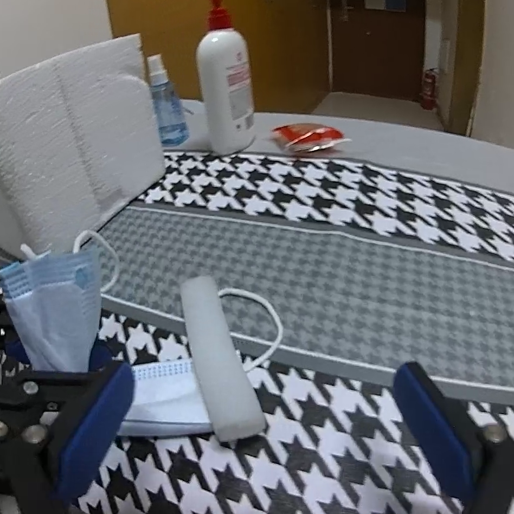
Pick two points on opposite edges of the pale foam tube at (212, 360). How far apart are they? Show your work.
True span ≈ 2.2 cm
Endpoints: (193, 367), (236, 352)
Span in pixels = sqrt((236 - 193)^2 + (367 - 352)^2) = 46 px
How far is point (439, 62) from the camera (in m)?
2.60
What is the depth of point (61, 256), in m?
0.12
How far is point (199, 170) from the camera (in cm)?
34.7
